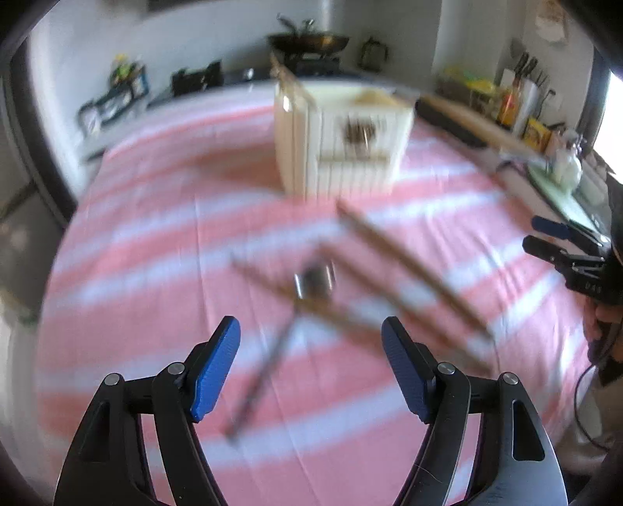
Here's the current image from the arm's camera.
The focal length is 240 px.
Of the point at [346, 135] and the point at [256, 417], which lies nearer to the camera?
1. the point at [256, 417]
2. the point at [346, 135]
1
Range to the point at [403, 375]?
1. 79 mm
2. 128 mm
1
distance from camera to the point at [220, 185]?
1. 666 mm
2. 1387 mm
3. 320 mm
3
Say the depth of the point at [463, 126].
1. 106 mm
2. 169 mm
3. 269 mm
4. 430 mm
4
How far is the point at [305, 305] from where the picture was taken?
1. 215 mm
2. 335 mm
1
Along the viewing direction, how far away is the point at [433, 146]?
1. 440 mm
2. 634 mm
1
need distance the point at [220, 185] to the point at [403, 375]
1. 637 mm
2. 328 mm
2
